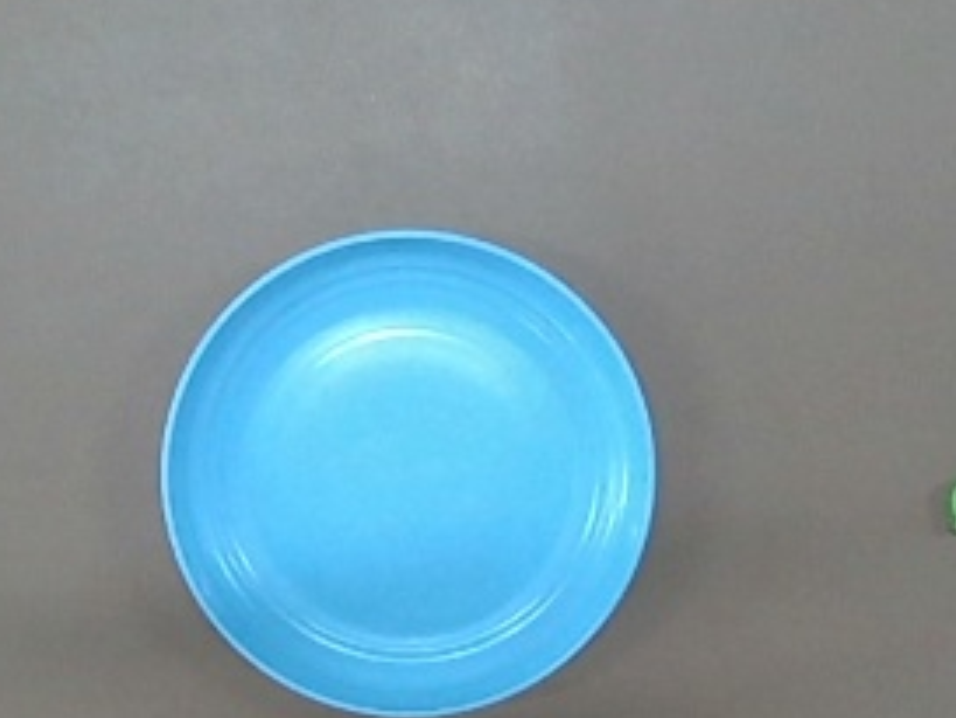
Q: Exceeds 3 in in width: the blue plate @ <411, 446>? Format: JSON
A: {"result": true}
